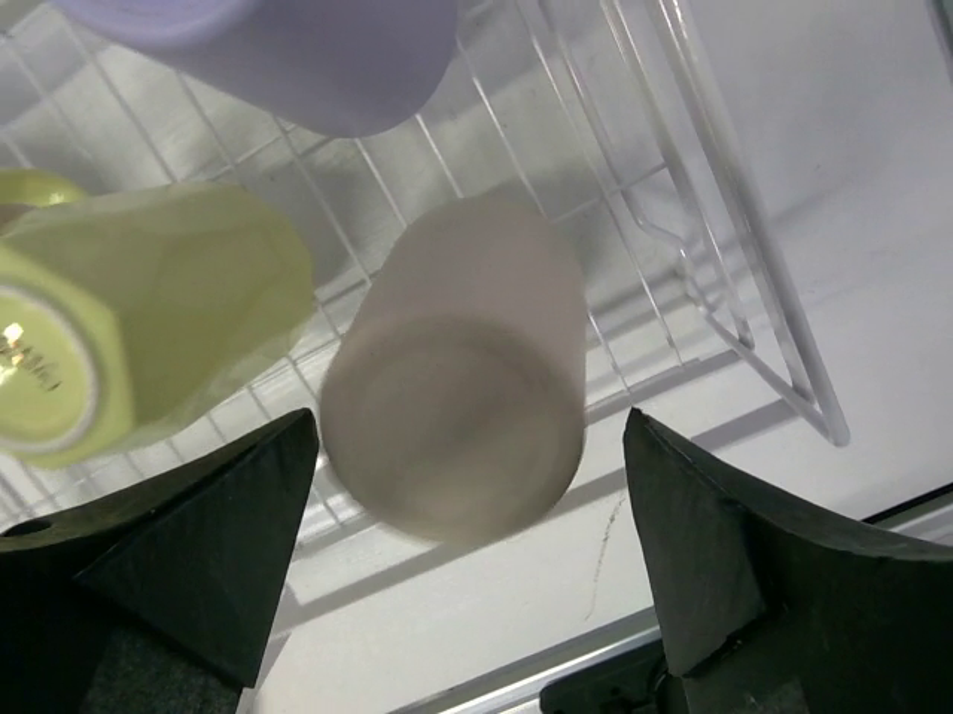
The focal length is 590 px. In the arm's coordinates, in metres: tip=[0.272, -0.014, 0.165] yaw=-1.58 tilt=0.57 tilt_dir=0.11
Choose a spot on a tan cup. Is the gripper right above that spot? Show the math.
Tan cup: pixel (454, 393)
Where the gripper would land: (467, 427)
Gap right in the image: about 0.000 m
Gap up in the image: about 0.017 m
Image right, in the arm's axes = (cos(yaw), sin(yaw)) = (cos(-1.58), sin(-1.58)) = (-0.009, -1.000)
Image up, in the arm's axes = (-sin(yaw), cos(yaw)) = (1.000, -0.009)
Move = gap right * image right + gap up * image up = 0.000 * (-0.009, -1.000) + 0.017 * (1.000, -0.009) = (0.017, 0.000) m
Target = tip + move = (0.272, -0.014) + (0.017, 0.000) = (0.289, -0.014) m
Length of the move = sqrt(0.017^2 + 0.000^2) = 0.017 m
Lined up (within 0.02 m)? 0.017 < 0.02, so yes
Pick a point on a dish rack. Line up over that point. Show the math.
Dish rack: pixel (584, 107)
Where the gripper would land: (467, 427)
Gap right in the image: about 0.036 m
Gap up in the image: about 0.089 m
Image right, in the arm's axes = (cos(yaw), sin(yaw)) = (cos(-1.58), sin(-1.58)) = (-0.009, -1.000)
Image up, in the arm's axes = (-sin(yaw), cos(yaw)) = (1.000, -0.009)
Move = gap right * image right + gap up * image up = 0.036 * (-0.009, -1.000) + 0.089 * (1.000, -0.009) = (0.089, -0.037) m
Target = tip + move = (0.272, -0.014) + (0.089, -0.037) = (0.361, -0.051) m
Length of the move = sqrt(0.089^2 + (-0.037)^2) = 0.096 m
Lined up to begin with (within 0.02 m)? 0.096 >= 0.02, so no
